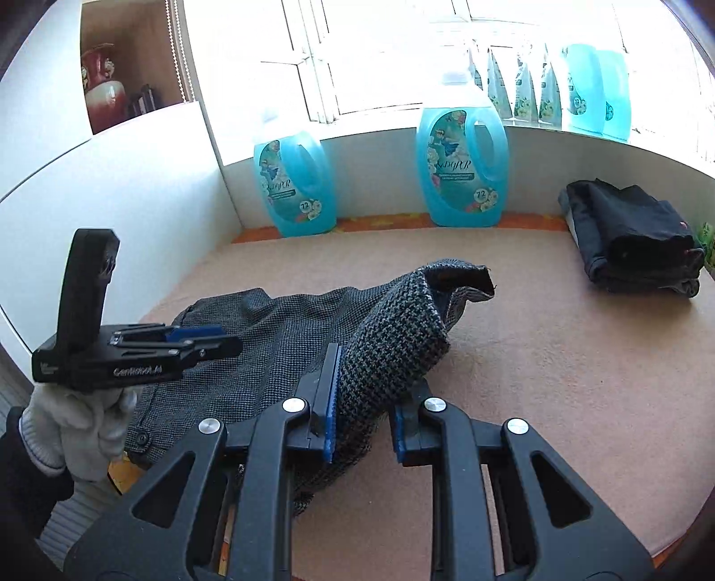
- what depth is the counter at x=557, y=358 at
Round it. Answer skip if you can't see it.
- about 21 centimeters
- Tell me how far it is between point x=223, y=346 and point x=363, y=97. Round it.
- about 128 centimeters
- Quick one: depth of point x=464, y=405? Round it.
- about 21 centimeters
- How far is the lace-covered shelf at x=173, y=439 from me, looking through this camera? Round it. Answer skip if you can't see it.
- skip
